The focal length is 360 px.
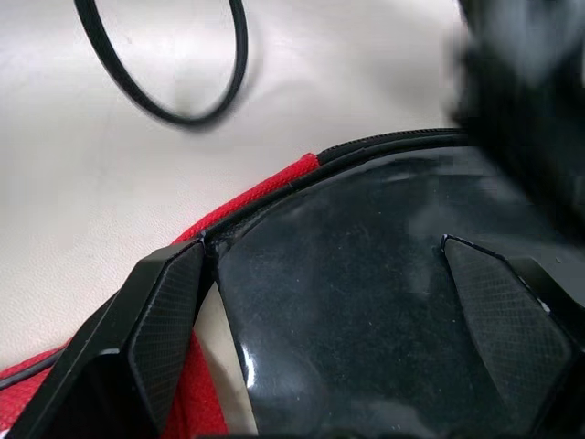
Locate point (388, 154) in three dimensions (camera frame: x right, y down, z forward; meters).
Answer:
(0.034, -0.020, 0.119)

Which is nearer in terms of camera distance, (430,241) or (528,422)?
(528,422)

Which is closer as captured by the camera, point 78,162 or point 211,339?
point 211,339

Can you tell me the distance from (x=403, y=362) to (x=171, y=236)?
76 millimetres

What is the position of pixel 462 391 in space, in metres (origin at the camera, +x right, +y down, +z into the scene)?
(0.043, 0.043, 0.087)

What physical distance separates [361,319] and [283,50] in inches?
4.97

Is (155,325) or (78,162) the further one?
(78,162)

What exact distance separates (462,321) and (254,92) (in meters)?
0.113

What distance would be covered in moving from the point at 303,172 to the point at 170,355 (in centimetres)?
6.3

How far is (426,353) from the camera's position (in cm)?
9.1

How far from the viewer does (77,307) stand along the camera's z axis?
0.324 ft

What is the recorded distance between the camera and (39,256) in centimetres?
10.6

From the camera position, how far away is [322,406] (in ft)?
0.278

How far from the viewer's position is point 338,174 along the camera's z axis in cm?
11.5

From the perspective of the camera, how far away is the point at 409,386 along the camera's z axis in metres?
0.087

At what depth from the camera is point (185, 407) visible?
7.9cm

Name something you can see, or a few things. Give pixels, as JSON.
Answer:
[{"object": "black cable", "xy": [130, 87]}]

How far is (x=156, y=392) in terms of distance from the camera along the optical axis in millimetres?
68
